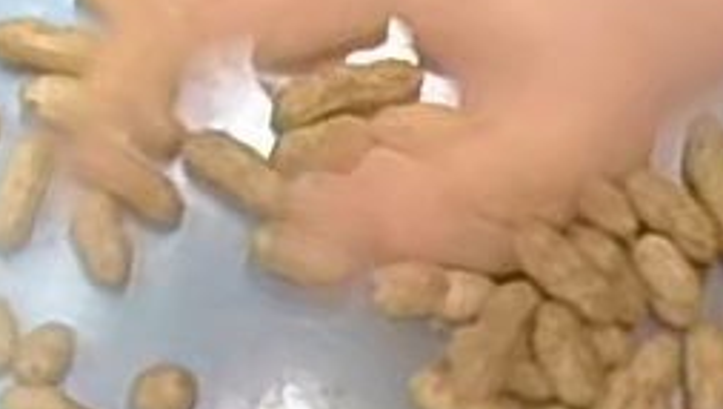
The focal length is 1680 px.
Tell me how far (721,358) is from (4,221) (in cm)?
19.2

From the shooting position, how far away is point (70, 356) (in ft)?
1.42

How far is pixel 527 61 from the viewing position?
299 millimetres

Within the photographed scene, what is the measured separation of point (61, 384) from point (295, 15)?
174mm

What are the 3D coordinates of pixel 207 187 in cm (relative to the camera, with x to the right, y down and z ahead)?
(-4.2, -0.5, 45.3)

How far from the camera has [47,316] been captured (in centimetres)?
44.5

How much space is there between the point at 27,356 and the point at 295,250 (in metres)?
0.08

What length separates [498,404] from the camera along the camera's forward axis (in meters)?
0.44

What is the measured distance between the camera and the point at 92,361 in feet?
1.45

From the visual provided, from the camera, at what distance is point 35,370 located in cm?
43.0

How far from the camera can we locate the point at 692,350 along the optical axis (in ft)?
1.47

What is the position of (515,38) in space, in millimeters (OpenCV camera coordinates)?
(27, -29, 299)

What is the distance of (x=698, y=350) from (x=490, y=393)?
0.189 feet

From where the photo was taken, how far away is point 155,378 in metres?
0.43

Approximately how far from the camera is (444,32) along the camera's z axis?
300 millimetres

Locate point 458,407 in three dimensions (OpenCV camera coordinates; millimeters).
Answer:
(25, 52, 438)
